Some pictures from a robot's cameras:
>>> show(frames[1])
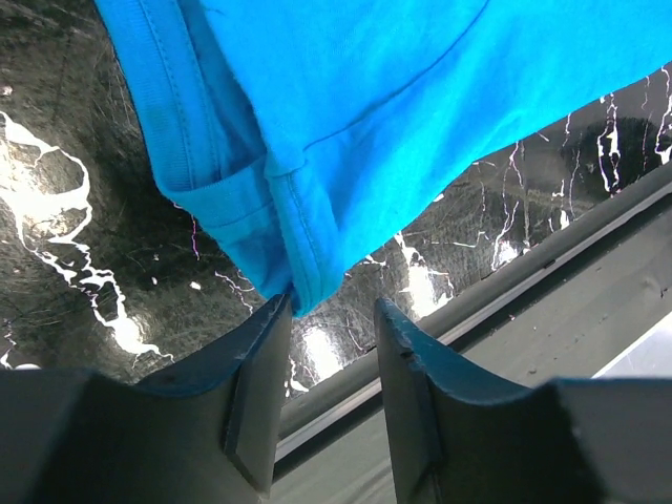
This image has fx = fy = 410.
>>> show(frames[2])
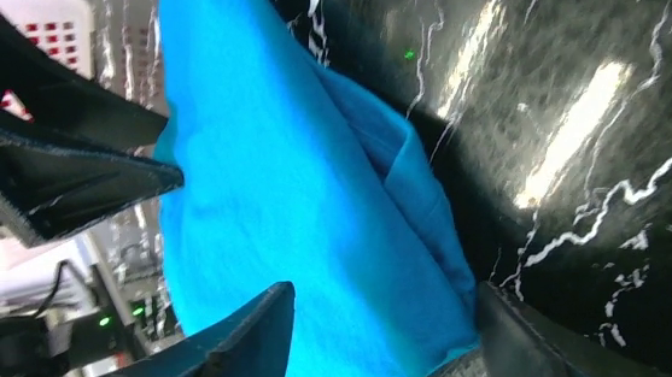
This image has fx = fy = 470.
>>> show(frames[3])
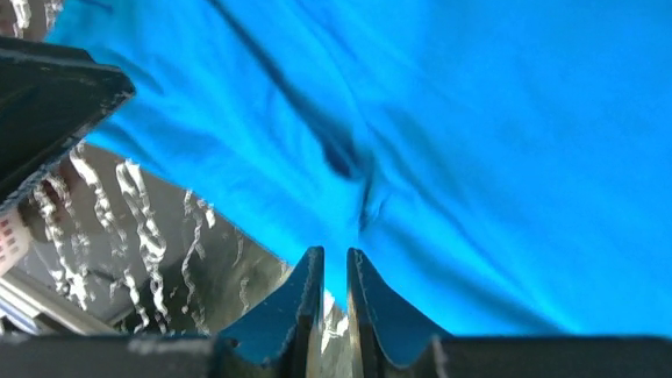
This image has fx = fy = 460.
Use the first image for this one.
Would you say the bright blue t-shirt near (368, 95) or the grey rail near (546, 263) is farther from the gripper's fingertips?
grey rail
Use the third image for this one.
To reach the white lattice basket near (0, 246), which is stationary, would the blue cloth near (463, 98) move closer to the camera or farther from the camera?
farther
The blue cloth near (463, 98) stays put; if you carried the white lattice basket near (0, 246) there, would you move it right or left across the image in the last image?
right
